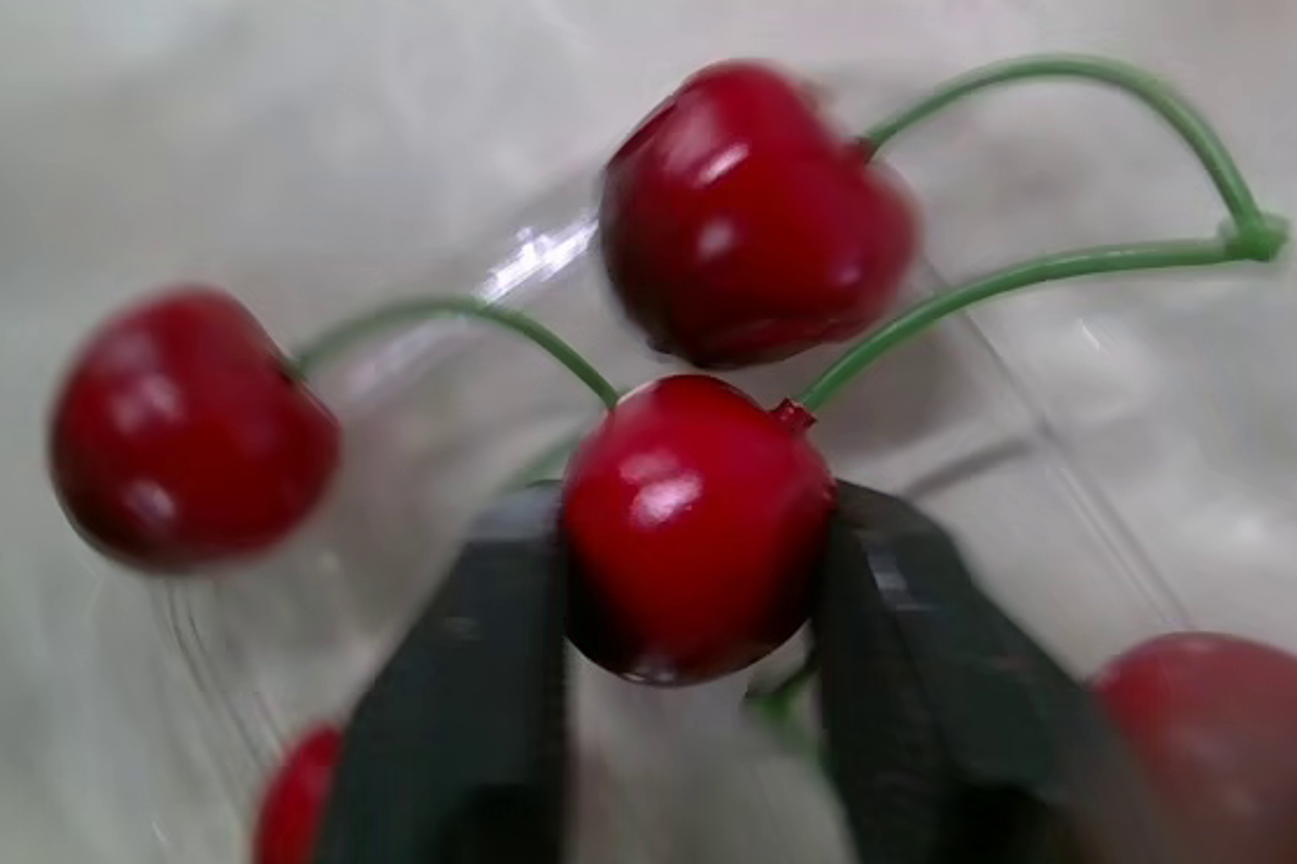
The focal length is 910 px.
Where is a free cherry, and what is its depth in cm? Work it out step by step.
Location: (755, 243)
Opposite edges: (639, 128), (847, 336)
Size in pixels = sqrt((847 - 639)^2 + (336 - 128)^2) = 294 px
Physical size: about 3.1 cm
Distance from the camera = focal length * physical size / size in pixels = 910 * 3.1 / 294 = 9.6 cm
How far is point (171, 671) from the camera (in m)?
0.123
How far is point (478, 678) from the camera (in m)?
0.068
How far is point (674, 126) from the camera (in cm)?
9.3
